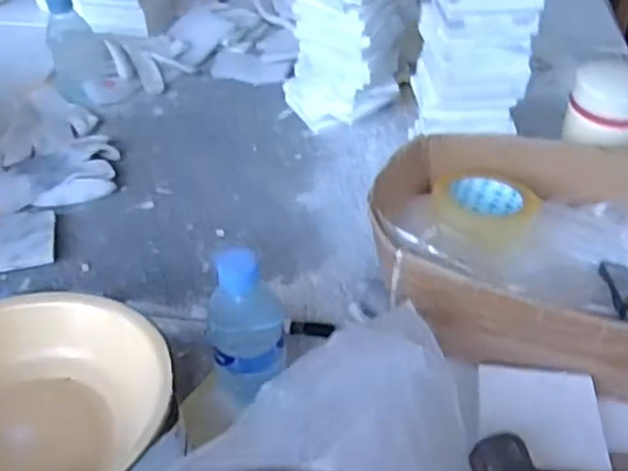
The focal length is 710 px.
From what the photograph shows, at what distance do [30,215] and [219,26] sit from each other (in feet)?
1.397

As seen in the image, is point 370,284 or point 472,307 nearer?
point 472,307

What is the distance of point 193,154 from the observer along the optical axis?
3.009ft

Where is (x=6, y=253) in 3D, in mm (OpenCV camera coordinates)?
(-319, 17, 778)

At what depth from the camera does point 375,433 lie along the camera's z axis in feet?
1.713

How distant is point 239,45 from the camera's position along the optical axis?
3.577 feet

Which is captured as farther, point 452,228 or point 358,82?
point 358,82

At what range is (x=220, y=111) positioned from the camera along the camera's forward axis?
995mm

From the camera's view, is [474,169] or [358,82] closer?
[474,169]

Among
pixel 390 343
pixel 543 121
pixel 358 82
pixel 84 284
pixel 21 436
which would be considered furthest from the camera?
pixel 543 121

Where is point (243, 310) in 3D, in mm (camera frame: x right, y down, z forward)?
(-55, 59, 586)

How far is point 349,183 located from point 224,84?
280mm

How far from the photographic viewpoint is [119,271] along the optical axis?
77.6 cm

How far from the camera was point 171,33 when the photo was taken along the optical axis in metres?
1.072

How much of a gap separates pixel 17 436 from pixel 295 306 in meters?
0.305

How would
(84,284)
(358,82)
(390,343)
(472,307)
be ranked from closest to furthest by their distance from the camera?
(390,343)
(472,307)
(84,284)
(358,82)

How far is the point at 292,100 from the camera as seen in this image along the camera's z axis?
96.6 centimetres

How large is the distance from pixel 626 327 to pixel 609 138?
0.889ft

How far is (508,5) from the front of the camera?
0.697 metres

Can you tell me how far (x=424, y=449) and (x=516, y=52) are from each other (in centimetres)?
42.4

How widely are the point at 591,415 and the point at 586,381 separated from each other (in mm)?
31

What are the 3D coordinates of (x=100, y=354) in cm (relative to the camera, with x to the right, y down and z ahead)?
(-14.6, 8.1, 51.6)

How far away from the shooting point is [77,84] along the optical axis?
0.981 m
